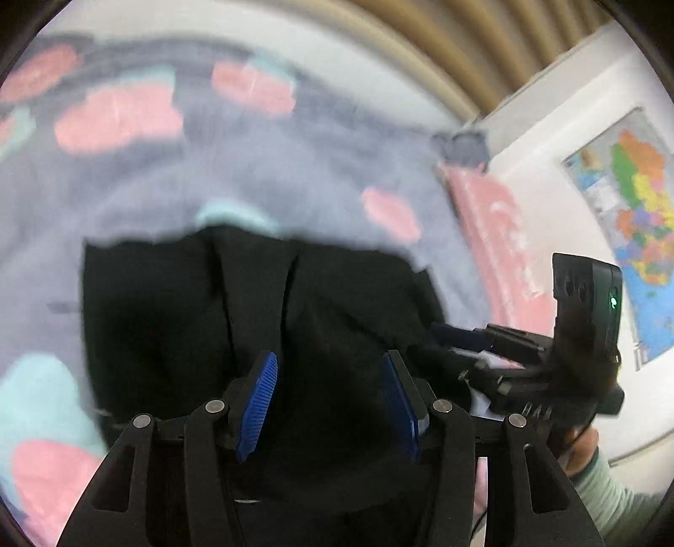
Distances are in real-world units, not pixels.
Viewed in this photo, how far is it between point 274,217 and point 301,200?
63 millimetres

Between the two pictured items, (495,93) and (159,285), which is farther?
(495,93)

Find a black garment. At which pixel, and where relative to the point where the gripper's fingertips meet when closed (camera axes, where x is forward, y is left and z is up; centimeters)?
(261, 303), offset (7.5, 5.7, 2.1)

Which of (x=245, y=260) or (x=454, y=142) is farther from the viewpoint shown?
(x=454, y=142)

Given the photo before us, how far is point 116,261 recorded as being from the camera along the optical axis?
17.2 cm

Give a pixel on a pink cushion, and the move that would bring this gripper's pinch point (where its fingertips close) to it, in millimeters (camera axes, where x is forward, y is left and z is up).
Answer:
(497,236), offset (529, -495, 186)

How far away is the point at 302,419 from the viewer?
17.5 centimetres

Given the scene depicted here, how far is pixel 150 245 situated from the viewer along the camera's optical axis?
7.87 inches

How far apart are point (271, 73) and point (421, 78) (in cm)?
47.7

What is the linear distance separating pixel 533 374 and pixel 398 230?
1.320 ft

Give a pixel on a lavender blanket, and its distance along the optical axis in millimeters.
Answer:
[270,168], 369 millimeters

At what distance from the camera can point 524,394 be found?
0.379ft

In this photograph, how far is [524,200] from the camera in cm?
79.9

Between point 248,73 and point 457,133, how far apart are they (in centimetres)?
78.7

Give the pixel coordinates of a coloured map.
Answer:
(632, 211)

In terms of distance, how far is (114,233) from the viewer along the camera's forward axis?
0.655ft

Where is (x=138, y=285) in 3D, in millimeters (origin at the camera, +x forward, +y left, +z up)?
(179, 168, 0)

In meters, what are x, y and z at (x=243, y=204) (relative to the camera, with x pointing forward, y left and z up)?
(0.315, 0.118, 0.107)

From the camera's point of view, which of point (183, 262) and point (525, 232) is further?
point (525, 232)

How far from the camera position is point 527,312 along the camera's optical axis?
0.599m

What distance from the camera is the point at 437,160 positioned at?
77.5cm
